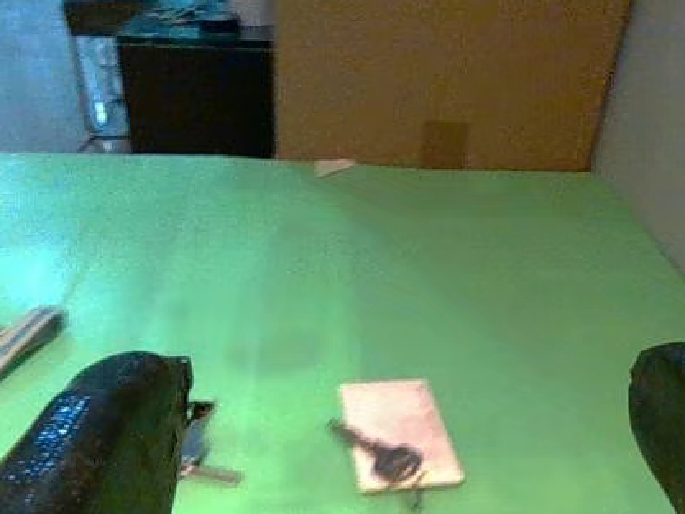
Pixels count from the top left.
<question>Length of the straight line joining the surface at <496, 398> and the surface at <122, 334>? No need to be exact.</question>
<answer>9 inches.</answer>
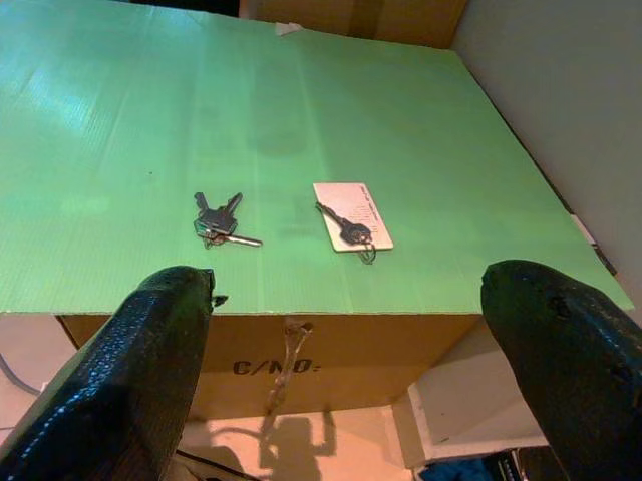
<question>Length of the straight line joining the surface at <25, 194> and the surface at <247, 61>? No need to be exact.</question>
<answer>11 inches.</answer>
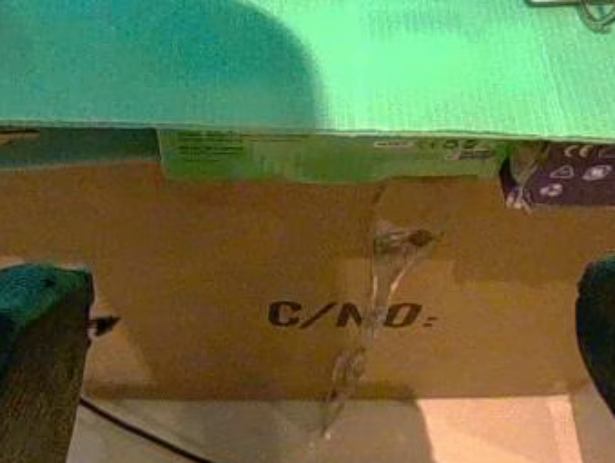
<question>Length of the straight line joining the surface at <104, 26> and the surface at <341, 378>? No need to be exact.</question>
<answer>19 inches.</answer>
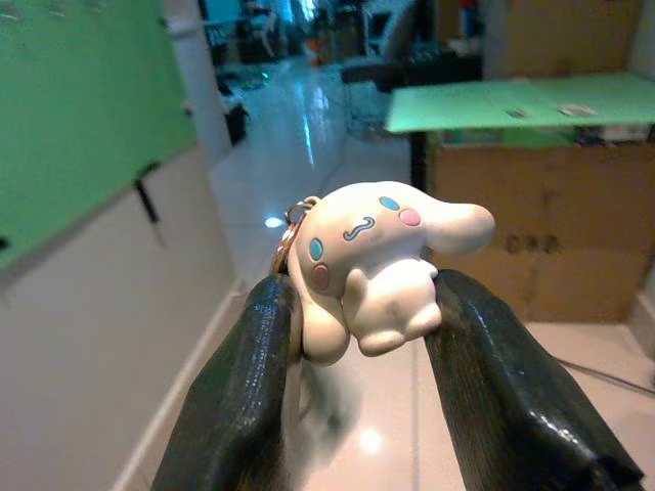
<question>Length of the straight line joining the surface at <247, 339> and the surface at <462, 212>? No need to be exact.</question>
<answer>2 inches.</answer>
